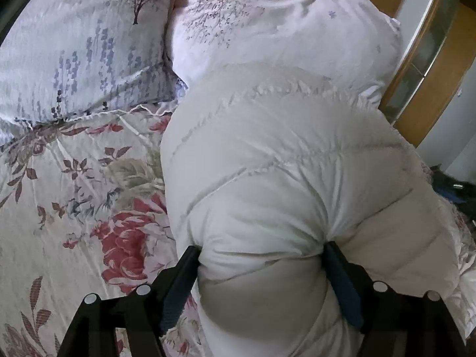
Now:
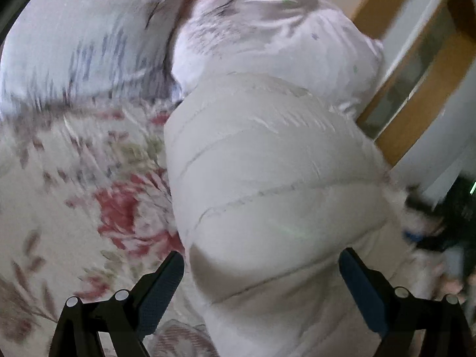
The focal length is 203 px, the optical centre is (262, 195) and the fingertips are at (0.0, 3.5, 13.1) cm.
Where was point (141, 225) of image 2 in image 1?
[152, 267]
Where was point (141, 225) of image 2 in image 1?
[153, 266]
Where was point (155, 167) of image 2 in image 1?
[163, 186]
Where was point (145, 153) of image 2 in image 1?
[149, 169]
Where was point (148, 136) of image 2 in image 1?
[151, 147]
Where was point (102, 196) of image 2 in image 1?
[102, 232]
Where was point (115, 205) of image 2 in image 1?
[118, 243]
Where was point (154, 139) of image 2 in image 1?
[158, 150]
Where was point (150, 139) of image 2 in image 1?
[154, 151]
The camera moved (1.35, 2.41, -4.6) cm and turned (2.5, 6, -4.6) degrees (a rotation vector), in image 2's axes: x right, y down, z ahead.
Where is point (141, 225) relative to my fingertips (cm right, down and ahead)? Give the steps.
Same point in image 1: (152, 267)
Lens distortion: too large to triangulate
Estimated depth ≈ 16.6 cm
Right of the camera ≈ -11.5 cm
Down from the camera ≈ 2.9 cm
From the fingertips = (right, down, depth) - fingertips = (-11.5, 2.9, 16.6) - (0.0, 3.5, 13.1) = (-11.5, -0.6, 3.5) cm
Would closing now pinch that exact spot? no
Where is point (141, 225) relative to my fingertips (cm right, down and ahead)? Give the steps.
Same point in image 1: (153, 266)
Lens distortion: too large to triangulate
Estimated depth ≈ 16.7 cm
Right of the camera ≈ -11.5 cm
Down from the camera ≈ 2.9 cm
From the fingertips = (right, down, depth) - fingertips = (-11.5, 2.9, 16.7) - (0.0, 3.5, 13.1) = (-11.5, -0.6, 3.6) cm
Would closing now pinch that exact spot? no
